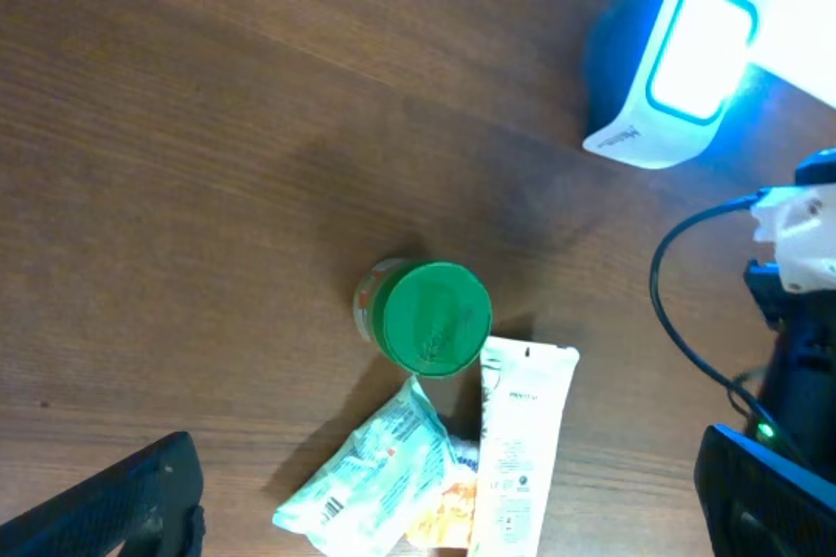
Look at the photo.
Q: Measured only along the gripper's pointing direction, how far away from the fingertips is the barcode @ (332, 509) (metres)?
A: That'd be 0.157 m.
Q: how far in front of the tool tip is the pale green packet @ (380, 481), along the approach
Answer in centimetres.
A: 16.8 cm in the pointing direction.
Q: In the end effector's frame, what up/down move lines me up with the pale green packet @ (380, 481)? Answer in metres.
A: The gripper should go 0.194 m down.
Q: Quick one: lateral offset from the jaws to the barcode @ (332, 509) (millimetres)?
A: Should be 78 mm to the left.
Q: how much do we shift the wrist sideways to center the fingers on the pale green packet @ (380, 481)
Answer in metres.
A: Estimate: 0.047 m to the left.
